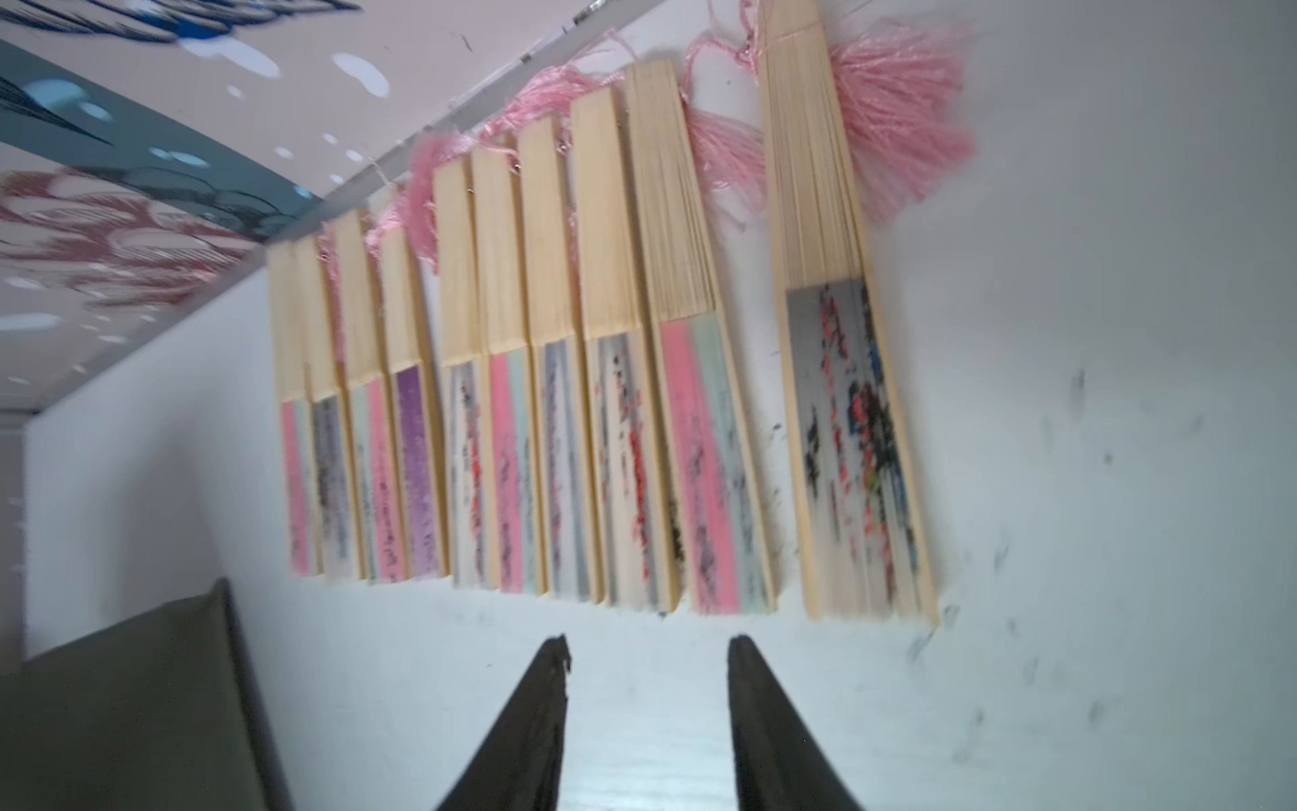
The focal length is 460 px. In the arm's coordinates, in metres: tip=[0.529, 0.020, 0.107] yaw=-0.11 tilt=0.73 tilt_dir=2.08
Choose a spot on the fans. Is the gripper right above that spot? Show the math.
Fans: pixel (561, 422)
Going straight down, the gripper lands at: (746, 576)
Offset right in the image ≈ -0.079 m
Offset up in the image ≈ 0.054 m
Image right, in the arm's axes = (cos(yaw), sin(yaw)) = (cos(-0.11), sin(-0.11)) = (0.994, -0.110)
Image up, in the arm's axes = (-sin(yaw), cos(yaw)) = (0.110, 0.994)
Move = offset right × image right + offset up × image up = -0.079 × (0.994, -0.110) + 0.054 × (0.110, 0.994) = (-0.073, 0.062) m
Goal = tip + move = (0.529, 0.020) + (-0.073, 0.062) = (0.456, 0.082) m
Length of the move = √((-0.073)² + 0.062²) = 0.096 m
Lined up (within 0.02 m)? 0.096 ≥ 0.02, so no
